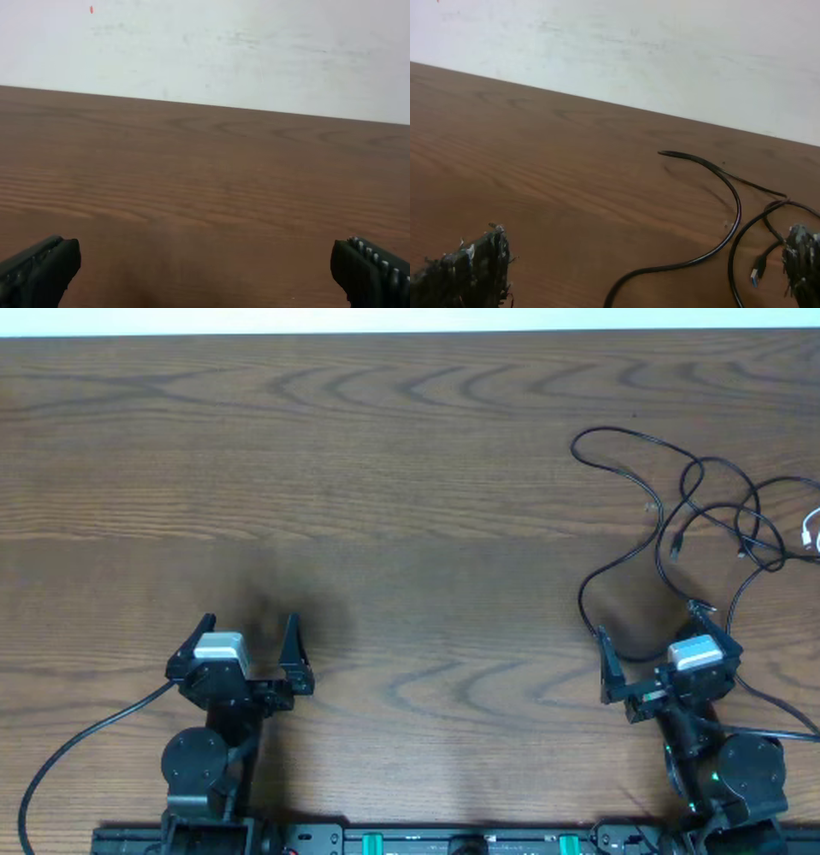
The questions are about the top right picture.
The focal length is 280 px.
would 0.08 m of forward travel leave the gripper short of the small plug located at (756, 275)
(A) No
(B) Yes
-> (B)
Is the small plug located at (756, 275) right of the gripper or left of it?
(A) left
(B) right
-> (B)
